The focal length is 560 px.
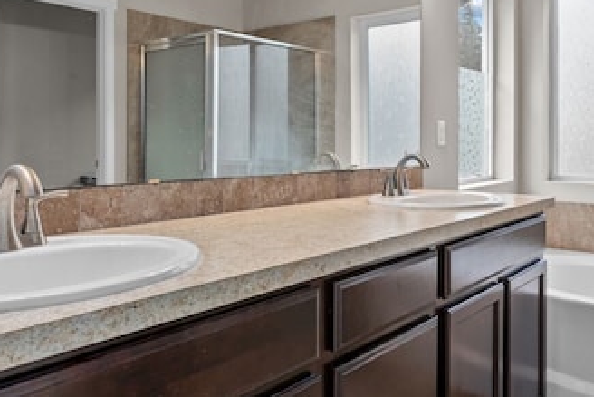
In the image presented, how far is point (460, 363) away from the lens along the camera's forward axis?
5.11 ft

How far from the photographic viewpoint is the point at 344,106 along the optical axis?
6.78 ft

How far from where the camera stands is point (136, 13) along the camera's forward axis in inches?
55.0

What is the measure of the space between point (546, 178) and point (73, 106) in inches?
110

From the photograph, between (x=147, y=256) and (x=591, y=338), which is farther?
(x=591, y=338)

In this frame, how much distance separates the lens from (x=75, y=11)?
1.29 metres

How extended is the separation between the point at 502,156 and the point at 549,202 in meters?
1.23

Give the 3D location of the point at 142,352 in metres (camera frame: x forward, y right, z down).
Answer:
(0.79, -0.20, 0.20)

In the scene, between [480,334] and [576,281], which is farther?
[576,281]

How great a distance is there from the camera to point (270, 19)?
1.76 m

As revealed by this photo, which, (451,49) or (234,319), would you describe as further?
(451,49)

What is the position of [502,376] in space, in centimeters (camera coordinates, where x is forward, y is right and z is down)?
(178, 64, 55)

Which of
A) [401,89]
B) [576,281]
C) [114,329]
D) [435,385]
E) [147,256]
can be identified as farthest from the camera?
[576,281]

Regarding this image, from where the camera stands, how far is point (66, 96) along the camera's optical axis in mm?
1281

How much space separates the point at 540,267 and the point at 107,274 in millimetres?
1538

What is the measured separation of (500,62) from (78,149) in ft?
8.63

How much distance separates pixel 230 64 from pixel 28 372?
1.14 metres

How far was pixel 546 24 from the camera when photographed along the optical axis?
3.15 meters

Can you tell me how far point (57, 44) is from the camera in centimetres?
127

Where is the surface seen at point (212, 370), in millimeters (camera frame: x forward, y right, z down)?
(889, -123, 253)

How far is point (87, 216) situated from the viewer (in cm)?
136

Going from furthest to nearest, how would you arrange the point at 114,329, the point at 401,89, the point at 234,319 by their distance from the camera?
the point at 401,89, the point at 234,319, the point at 114,329

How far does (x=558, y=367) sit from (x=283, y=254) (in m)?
1.83
